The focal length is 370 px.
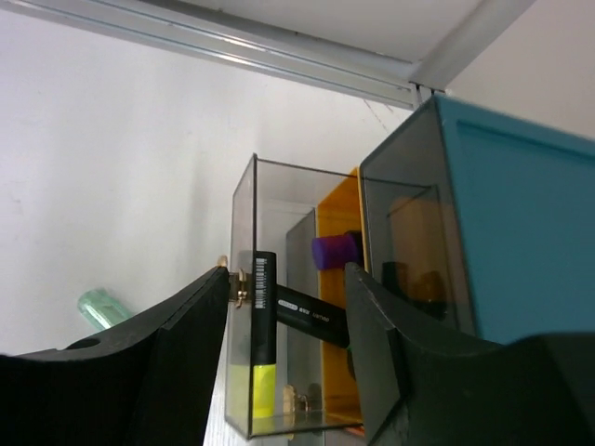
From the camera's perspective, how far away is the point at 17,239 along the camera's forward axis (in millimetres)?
296

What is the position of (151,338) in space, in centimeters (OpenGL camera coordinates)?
(-3.1, -2.4, -7.7)

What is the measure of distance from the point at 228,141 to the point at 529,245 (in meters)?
0.311

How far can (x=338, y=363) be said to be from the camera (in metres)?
0.270

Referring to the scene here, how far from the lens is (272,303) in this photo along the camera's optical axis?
9.30 inches

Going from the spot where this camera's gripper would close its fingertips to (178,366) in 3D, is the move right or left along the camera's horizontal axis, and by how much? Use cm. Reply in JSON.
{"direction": "left", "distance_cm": 2.4}

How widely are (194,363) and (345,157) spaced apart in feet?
1.250

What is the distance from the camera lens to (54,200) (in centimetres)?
31.6

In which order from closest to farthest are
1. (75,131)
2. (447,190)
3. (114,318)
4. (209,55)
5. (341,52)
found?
(447,190), (114,318), (75,131), (209,55), (341,52)

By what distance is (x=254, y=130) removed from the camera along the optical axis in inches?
16.41

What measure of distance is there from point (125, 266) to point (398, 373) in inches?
11.91

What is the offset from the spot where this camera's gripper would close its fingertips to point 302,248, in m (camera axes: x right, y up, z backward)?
(0.008, -0.001, -0.181)

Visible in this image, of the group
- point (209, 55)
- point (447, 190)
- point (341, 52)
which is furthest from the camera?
point (341, 52)

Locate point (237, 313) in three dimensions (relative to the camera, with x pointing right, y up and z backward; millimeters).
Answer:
(-39, -55, -229)

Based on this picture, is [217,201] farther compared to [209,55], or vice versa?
[209,55]

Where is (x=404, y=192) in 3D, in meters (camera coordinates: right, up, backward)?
(0.057, 0.018, -0.199)

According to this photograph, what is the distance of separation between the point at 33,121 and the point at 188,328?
13.42 inches

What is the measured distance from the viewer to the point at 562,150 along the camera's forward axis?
20.8cm

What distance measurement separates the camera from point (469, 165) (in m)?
0.174

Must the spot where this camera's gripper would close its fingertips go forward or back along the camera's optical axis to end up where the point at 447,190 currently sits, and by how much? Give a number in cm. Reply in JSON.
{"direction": "forward", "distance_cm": 1.9}

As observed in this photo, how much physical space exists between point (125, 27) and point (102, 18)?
0.080ft

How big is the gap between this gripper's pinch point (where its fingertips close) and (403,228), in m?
0.080

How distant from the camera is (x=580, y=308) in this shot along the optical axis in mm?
170

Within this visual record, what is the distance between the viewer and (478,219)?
164 mm

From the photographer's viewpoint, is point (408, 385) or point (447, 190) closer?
point (408, 385)

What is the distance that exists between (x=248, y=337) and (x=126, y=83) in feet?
1.025
